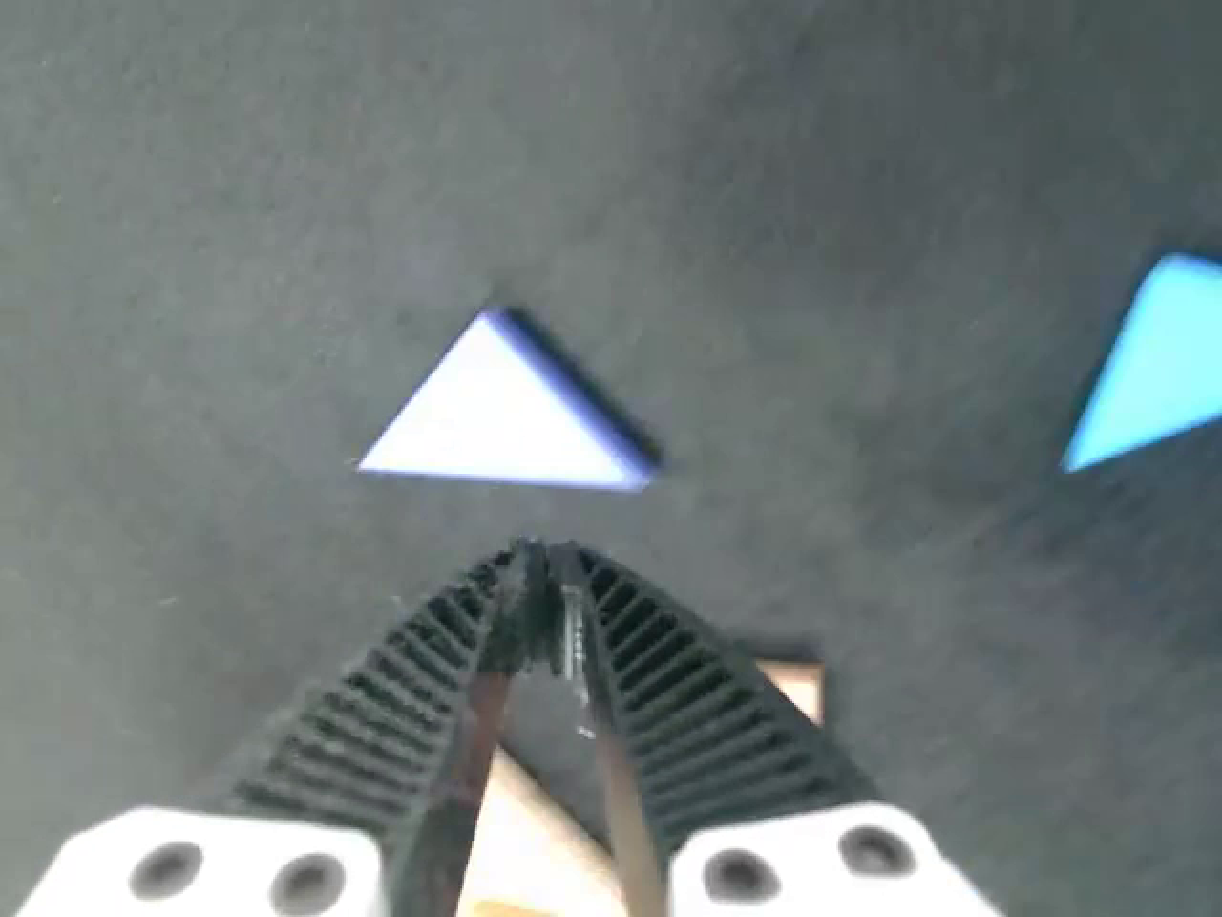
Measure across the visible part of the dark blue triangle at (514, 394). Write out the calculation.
Physical size ≈ 3.8 cm
Endpoints: (508, 482), (521, 315)
Apparent size = √((521 - 508)² + (482 - 315)²) = 168 px
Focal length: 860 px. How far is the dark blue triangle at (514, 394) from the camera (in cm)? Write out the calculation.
Depth = focal length × physical size / apparent size = 860 × 3.8 / 168 = 19.5 cm
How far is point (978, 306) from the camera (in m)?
0.157
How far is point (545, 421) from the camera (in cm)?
18.6
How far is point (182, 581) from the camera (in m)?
0.253
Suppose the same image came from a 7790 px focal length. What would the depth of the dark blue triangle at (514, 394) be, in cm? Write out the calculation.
Depth = focal length × physical size / apparent size = 7790 × 3.8 / 168 = 176.2 cm
